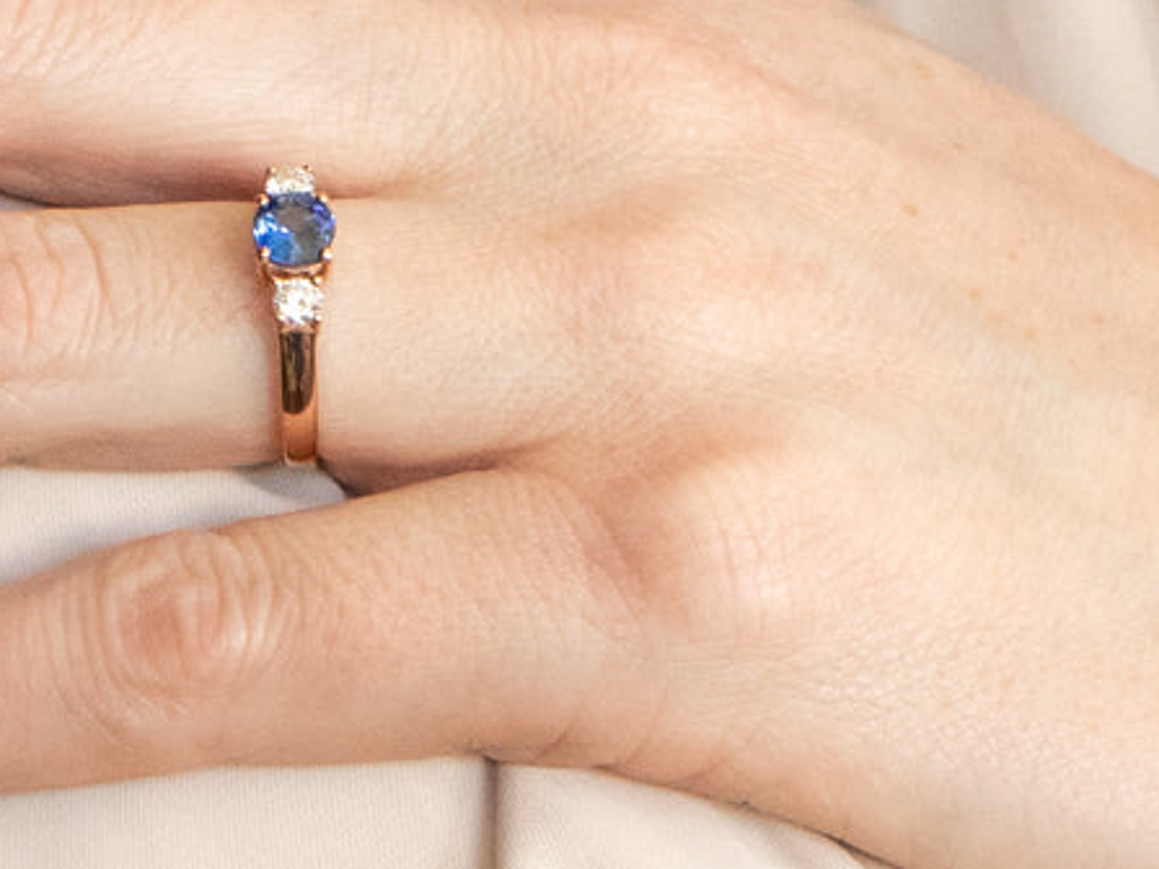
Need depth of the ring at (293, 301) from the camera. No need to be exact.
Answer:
Approx. 0.22 m
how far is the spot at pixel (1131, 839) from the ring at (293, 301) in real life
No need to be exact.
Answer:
Approx. 0.07 m
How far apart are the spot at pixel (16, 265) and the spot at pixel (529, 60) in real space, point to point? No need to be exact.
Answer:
Approx. 0.04 m
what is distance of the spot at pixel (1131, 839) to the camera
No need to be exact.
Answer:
Approx. 0.23 m
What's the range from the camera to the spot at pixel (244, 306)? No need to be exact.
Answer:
Approx. 0.23 m
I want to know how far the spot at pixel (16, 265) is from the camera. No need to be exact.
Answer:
Approx. 0.22 m
